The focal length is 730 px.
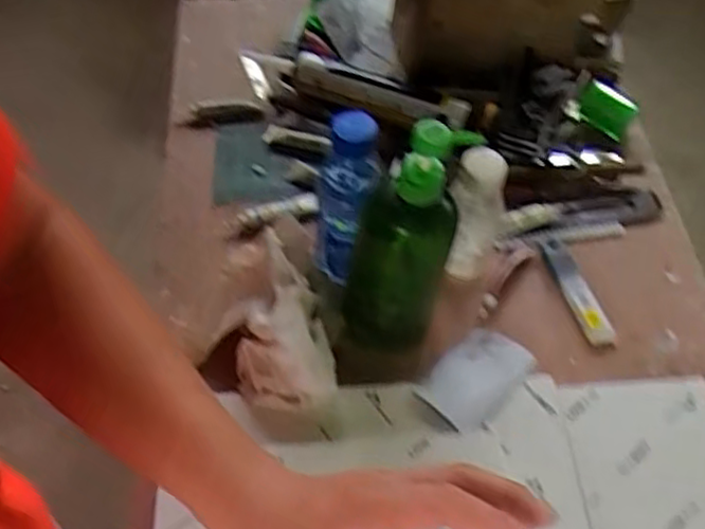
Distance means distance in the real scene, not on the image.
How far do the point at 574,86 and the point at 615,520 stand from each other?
564mm

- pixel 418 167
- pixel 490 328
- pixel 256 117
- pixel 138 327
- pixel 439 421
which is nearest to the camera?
pixel 138 327

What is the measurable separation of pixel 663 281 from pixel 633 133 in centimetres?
22.5

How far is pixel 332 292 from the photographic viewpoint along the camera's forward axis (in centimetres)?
77.9

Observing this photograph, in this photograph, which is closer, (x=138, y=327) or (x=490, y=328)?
(x=138, y=327)

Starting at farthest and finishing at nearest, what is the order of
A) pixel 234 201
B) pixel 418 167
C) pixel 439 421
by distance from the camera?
pixel 234 201, pixel 439 421, pixel 418 167

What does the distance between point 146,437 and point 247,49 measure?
73.5cm

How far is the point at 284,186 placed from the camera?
2.925 ft

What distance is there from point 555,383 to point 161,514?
385mm

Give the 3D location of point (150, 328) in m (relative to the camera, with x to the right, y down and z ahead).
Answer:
(-0.125, 0.040, 0.453)

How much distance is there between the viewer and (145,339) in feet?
1.461

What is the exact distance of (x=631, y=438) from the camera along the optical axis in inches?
26.93

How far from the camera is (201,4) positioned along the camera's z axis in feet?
3.657

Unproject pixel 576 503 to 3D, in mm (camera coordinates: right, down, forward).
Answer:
(198, 211, 647)

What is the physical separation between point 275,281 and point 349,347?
0.336 ft

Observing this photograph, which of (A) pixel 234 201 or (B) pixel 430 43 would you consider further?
(B) pixel 430 43

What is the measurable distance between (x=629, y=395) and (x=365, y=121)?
0.368 meters

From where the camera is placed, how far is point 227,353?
29.16 inches

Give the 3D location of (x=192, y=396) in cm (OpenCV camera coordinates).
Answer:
(-9.8, 8.1, 44.8)

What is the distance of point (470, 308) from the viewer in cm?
79.2

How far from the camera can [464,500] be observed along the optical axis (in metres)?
0.380

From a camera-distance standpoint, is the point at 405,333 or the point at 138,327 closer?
the point at 138,327

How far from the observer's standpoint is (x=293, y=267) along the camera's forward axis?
27.86 inches
